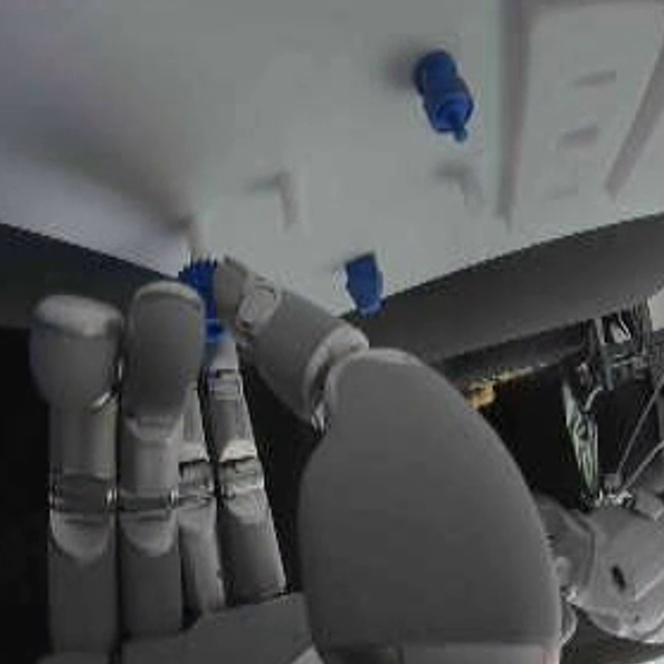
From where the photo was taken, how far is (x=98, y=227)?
10.4 cm

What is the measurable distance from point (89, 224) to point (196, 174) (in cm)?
4.6

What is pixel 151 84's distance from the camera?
0.069 meters

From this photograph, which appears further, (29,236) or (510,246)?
(510,246)

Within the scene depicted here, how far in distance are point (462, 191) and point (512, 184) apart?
0.97 inches

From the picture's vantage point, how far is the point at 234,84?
7.8 centimetres

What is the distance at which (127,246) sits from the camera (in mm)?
121

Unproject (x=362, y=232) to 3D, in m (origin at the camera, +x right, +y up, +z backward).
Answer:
(0.016, 0.041, -0.163)

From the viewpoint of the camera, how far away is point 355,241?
17.0cm

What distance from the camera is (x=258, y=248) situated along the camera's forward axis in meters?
0.154

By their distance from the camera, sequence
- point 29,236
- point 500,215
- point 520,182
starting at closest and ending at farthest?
point 29,236 < point 520,182 < point 500,215

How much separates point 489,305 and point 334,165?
289mm

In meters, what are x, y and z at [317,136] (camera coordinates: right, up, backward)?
(-0.003, 0.053, -0.103)

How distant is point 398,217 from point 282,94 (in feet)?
0.281

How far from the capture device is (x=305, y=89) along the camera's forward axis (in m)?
0.086

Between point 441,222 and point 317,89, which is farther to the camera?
point 441,222

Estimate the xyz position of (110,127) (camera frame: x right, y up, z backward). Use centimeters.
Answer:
(-6.0, 5.1, -7.3)

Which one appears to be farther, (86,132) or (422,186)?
(422,186)

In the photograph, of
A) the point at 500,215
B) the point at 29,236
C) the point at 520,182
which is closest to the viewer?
the point at 29,236

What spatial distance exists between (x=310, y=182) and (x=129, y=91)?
7.0cm

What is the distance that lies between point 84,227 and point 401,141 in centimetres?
12.1

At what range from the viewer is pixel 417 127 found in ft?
0.350

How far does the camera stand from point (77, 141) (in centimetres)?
7.1
